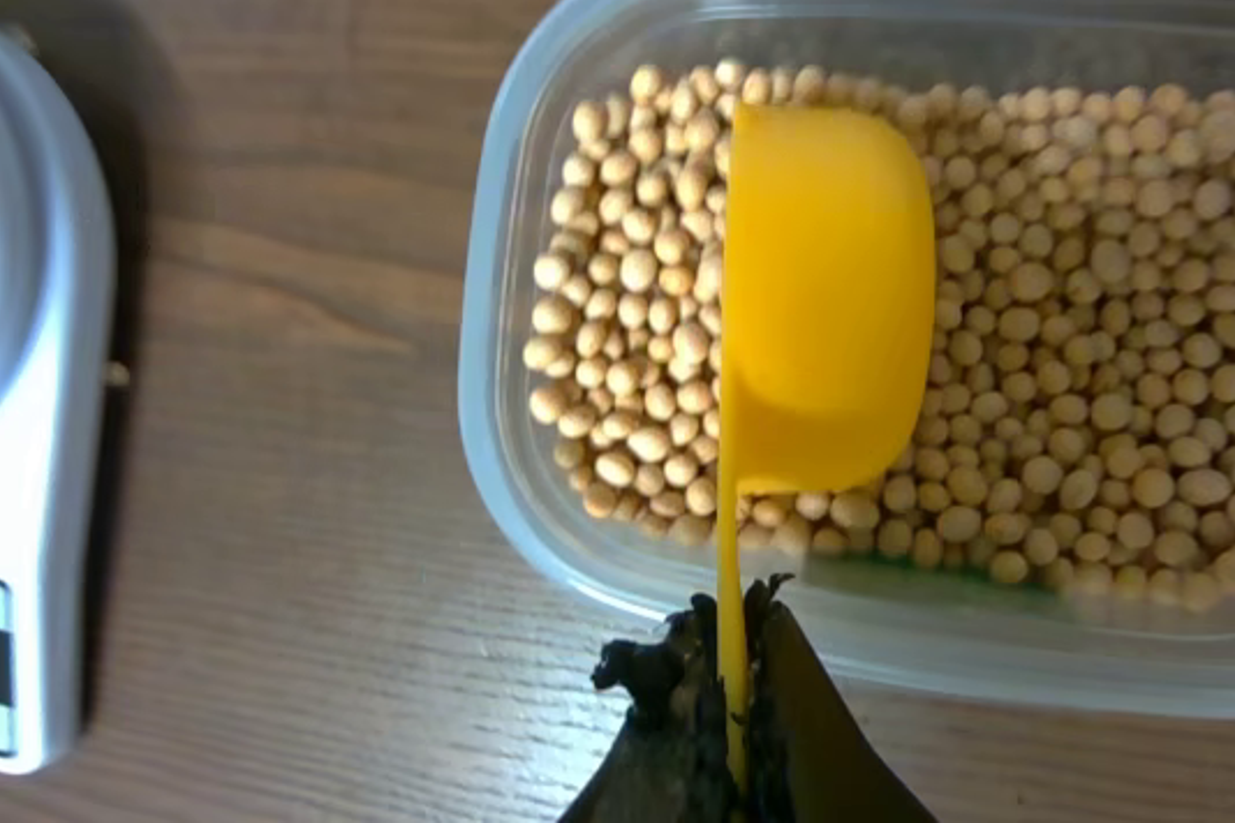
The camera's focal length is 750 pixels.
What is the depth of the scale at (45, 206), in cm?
21.9
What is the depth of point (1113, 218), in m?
0.140
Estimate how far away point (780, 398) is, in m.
0.098
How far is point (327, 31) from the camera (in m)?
0.215
